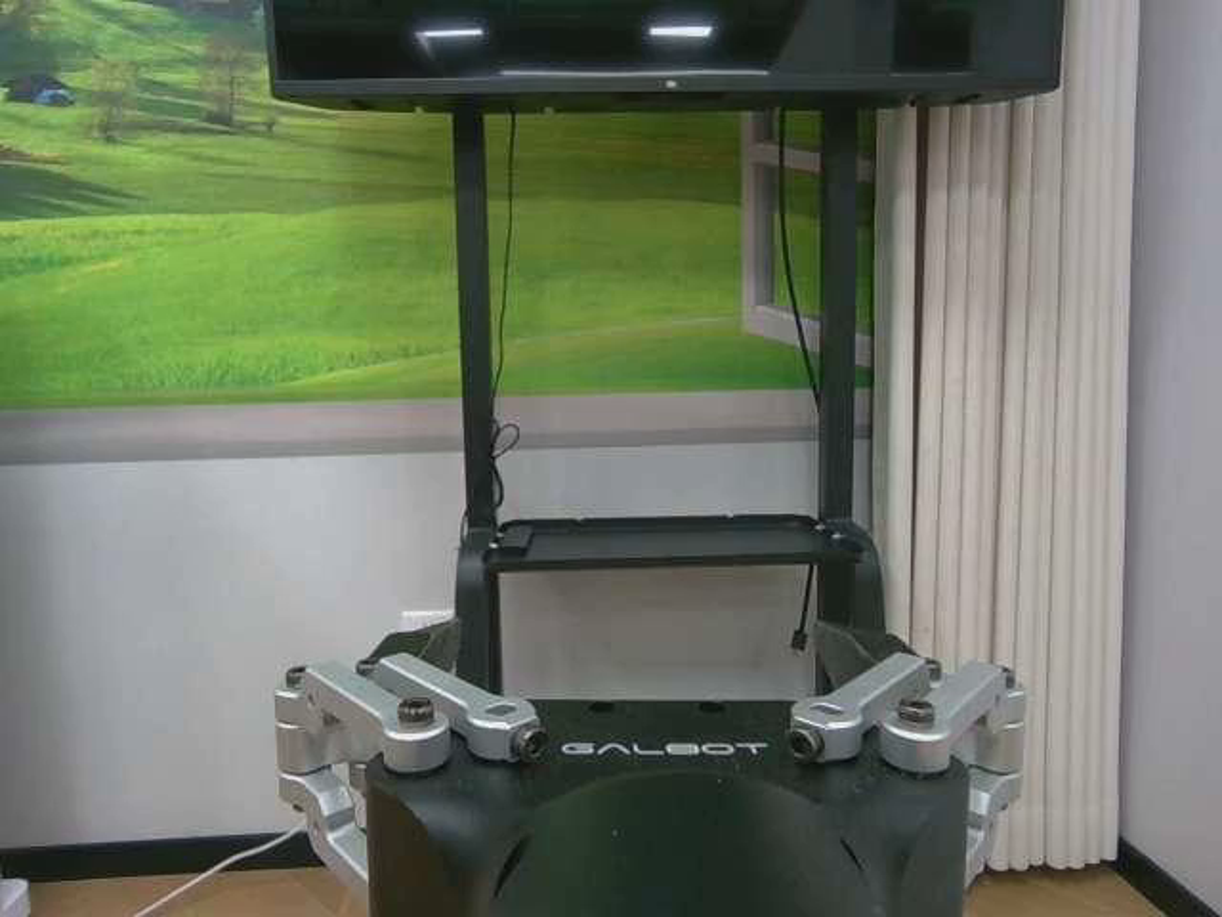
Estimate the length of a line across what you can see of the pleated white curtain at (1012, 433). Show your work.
Actual span ≈ 36.0 cm
Edge pixels: (883, 430), (1125, 436)
Span in pixels = √((1125 - 883)² + (436 - 430)²) = 242 px
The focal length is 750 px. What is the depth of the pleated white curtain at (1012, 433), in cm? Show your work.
Depth = focal length × actual span / span in pixels = 750 × 36.0 / 242 = 111.6 cm
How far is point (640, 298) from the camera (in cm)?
116.8
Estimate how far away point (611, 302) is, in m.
1.166
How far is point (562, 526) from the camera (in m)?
1.147
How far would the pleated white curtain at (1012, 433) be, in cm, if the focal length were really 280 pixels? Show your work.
Depth = focal length × actual span / span in pixels = 280 × 36.0 / 242 = 41.7 cm
